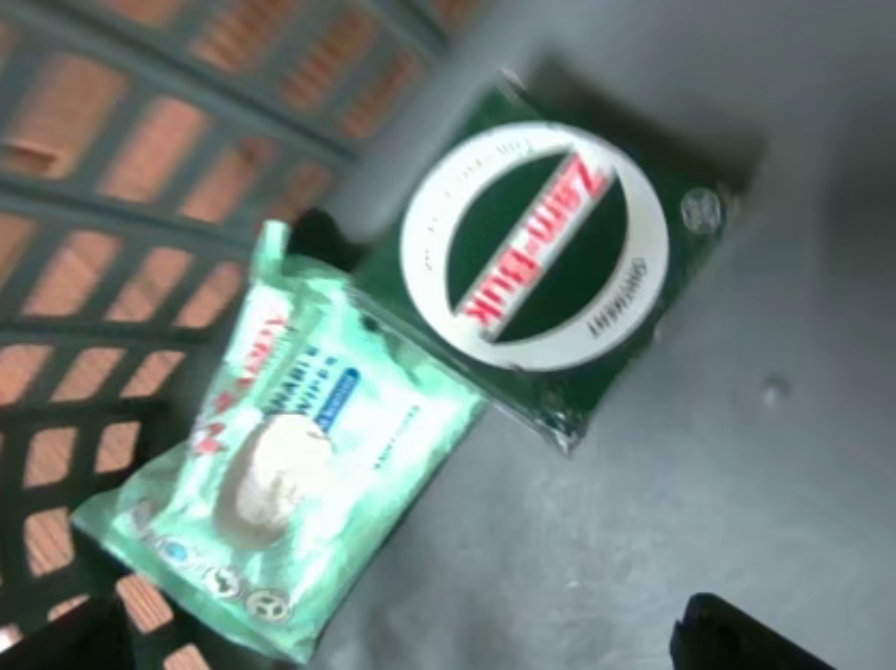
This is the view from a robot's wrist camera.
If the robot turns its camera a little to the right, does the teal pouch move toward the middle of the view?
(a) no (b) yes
a
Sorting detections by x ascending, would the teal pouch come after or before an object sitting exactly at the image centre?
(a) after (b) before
b
